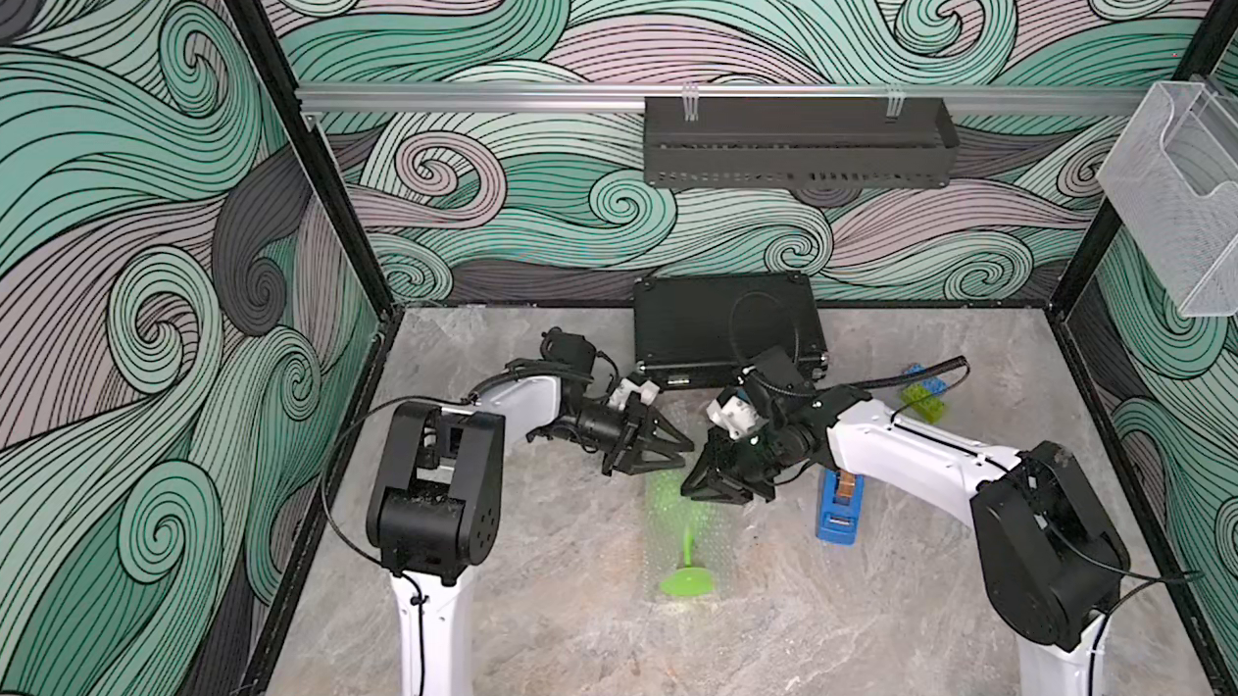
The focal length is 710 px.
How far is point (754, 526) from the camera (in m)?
0.97
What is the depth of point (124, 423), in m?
0.71
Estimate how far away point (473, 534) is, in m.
0.57
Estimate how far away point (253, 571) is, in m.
0.91
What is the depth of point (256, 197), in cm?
92.9
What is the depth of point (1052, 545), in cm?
51.8
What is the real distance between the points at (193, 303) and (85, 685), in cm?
39.7
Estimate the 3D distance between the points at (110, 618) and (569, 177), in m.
0.77
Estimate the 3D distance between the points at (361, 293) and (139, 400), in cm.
50.5
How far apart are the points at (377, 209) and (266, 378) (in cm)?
33.4
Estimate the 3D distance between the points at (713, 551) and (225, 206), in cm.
73.1
